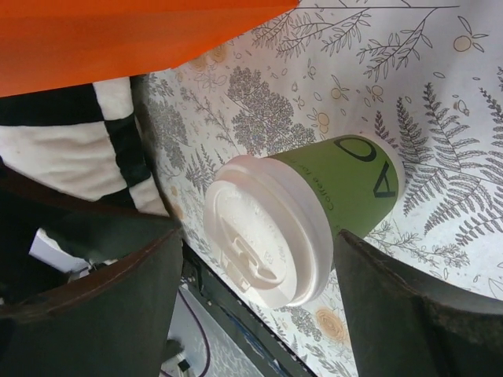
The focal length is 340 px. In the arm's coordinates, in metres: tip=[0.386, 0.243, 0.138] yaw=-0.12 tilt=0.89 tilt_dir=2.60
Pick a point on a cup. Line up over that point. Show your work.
Cup: pixel (310, 192)
Going straight down, the gripper lands at: (288, 217)
Error right in the picture ≈ -0.001 m
Error up in the picture ≈ 0.007 m
Picture right, in the arm's axes = (cos(yaw), sin(yaw)) = (cos(-0.12), sin(-0.12)) = (0.993, -0.120)
Picture up, in the arm's axes = (-sin(yaw), cos(yaw)) = (0.120, 0.993)
Move = error right × picture right + error up × picture up = -0.001 × (0.993, -0.120) + 0.007 × (0.120, 0.993) = (0.000, 0.007) m
New position = tip + move = (0.386, 0.243) + (0.000, 0.007) = (0.386, 0.250) m
Distance to move = √(0.000² + 0.007²) = 0.007 m
Lined up before moving (within 0.02 m)? 0.007 < 0.02, so yes
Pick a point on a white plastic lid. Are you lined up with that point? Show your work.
White plastic lid: pixel (271, 243)
Going straight down, the gripper lands at: (288, 217)
Error right in the picture ≈ -0.005 m
Error up in the picture ≈ -0.017 m
Picture right, in the arm's axes = (cos(yaw), sin(yaw)) = (cos(-0.12), sin(-0.12)) = (0.993, -0.120)
Picture up, in the arm's axes = (-sin(yaw), cos(yaw)) = (0.120, 0.993)
Move = error right × picture right + error up × picture up = -0.005 × (0.993, -0.120) + (-0.017) × (0.120, 0.993) = (-0.007, -0.016) m
New position = tip + move = (0.386, 0.243) + (-0.007, -0.016) = (0.379, 0.227) m
Distance to move = √((-0.007)² + (-0.016)²) = 0.017 m
Lined up (within 0.02 m)? 0.017 < 0.02, so yes
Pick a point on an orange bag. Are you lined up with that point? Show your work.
Orange bag: pixel (7, 47)
Going straight down, the gripper lands at: (288, 217)
Error right in the picture ≈ -0.148 m
Error up in the picture ≈ 0.067 m
Picture right, in the arm's axes = (cos(yaw), sin(yaw)) = (cos(-0.12), sin(-0.12)) = (0.993, -0.120)
Picture up, in the arm's axes = (-sin(yaw), cos(yaw)) = (0.120, 0.993)
Move = error right × picture right + error up × picture up = -0.148 × (0.993, -0.120) + 0.067 × (0.120, 0.993) = (-0.139, 0.084) m
New position = tip + move = (0.386, 0.243) + (-0.139, 0.084) = (0.247, 0.327) m
Distance to move = √((-0.139)² + 0.084²) = 0.162 m
Lined up (within 0.02 m)? 0.162 ≥ 0.02, so no
